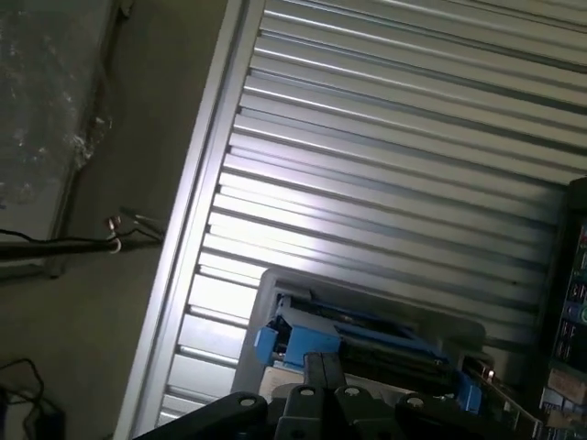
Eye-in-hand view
Q: Along the viewing direction, how far away is the disk at <367, 338>? A rough figure will do. Use a full sentence.
A: Seen from the camera, the disk at <367, 338> lies at a depth of 21 cm.
Q: Camera-to-surface at <487, 21> range? A rough figure will do. Use a full sentence.
A: From the viewpoint of this photo, the surface at <487, 21> is 35 cm away.
Q: Quick one: depth of the surface at <434, 258>? A rough figure will do. Use a full sentence.
A: The surface at <434, 258> lies at roughly 34 cm from the camera.
